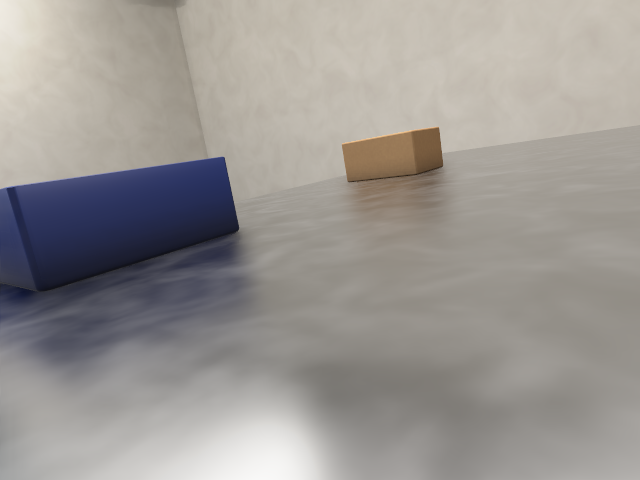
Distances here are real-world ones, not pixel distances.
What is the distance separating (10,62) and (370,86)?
4.354m

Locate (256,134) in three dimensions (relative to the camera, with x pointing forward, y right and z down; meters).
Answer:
(6.421, -0.954, -1.586)

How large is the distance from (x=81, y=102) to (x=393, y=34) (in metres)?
4.193

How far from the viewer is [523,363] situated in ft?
0.434

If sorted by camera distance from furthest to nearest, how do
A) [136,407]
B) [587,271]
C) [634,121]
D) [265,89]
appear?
[265,89] → [634,121] → [587,271] → [136,407]

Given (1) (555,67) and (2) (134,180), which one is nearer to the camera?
(2) (134,180)

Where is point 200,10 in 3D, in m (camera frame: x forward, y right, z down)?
(6.500, -1.818, -3.491)

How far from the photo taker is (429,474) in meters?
0.095

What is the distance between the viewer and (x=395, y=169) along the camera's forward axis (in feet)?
2.949

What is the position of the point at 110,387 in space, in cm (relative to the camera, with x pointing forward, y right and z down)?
(16.4, -8.0, 5.7)

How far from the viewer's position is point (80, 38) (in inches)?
227.01

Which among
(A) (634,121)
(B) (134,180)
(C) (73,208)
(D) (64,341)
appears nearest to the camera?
(D) (64,341)

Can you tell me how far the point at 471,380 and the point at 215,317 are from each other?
0.138 m

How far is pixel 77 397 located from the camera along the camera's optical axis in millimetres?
161

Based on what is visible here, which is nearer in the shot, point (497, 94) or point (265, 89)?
point (497, 94)

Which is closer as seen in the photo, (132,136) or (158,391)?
(158,391)

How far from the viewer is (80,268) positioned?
377 millimetres

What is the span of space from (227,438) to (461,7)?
488.2cm

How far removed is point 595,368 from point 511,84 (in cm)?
457.4

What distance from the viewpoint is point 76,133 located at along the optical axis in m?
5.727

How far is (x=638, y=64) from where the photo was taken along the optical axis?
3450 millimetres

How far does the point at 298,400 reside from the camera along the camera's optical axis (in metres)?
0.133

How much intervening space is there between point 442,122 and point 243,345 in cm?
478.6
